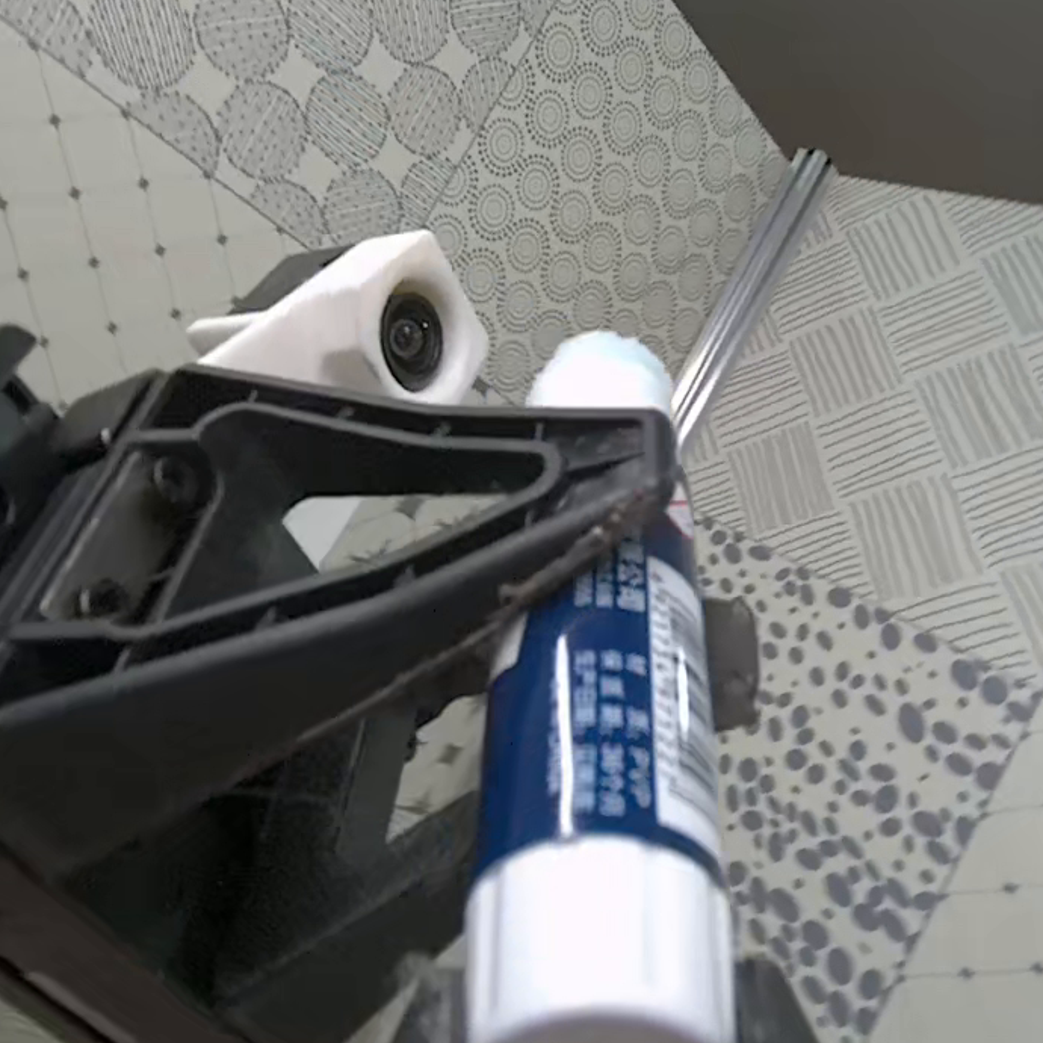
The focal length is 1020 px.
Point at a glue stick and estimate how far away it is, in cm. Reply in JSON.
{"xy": [602, 989], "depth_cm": 7.8}
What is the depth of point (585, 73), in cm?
80.9
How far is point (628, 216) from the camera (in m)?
0.876
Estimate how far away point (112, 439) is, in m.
0.134
